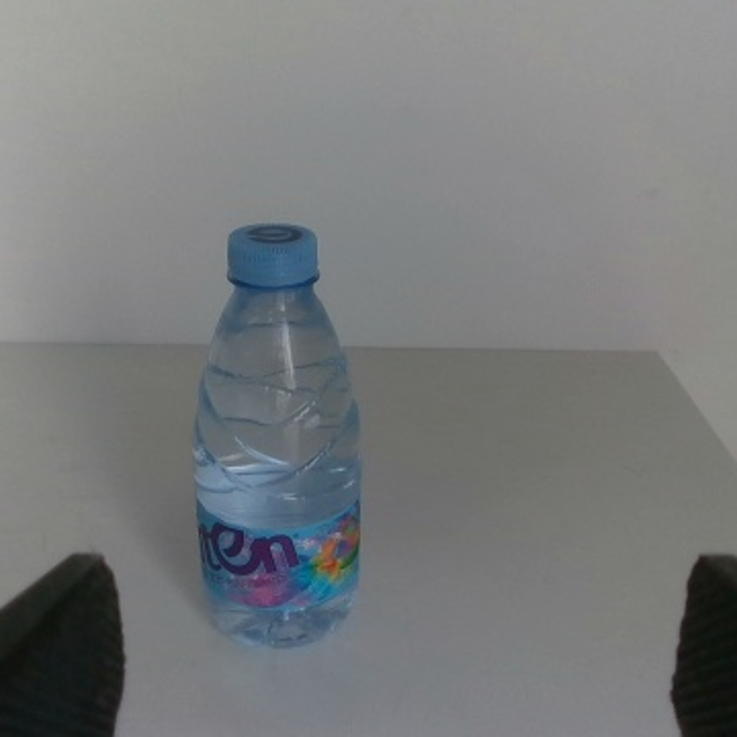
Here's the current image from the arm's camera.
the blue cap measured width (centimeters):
3
